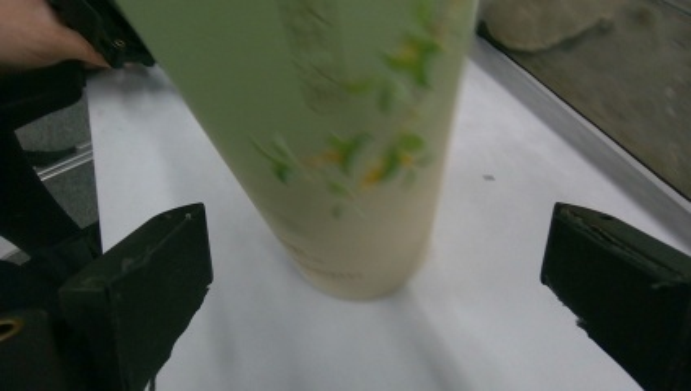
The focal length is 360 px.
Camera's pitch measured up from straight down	32°
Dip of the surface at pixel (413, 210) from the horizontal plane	88°
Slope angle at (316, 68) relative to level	89°
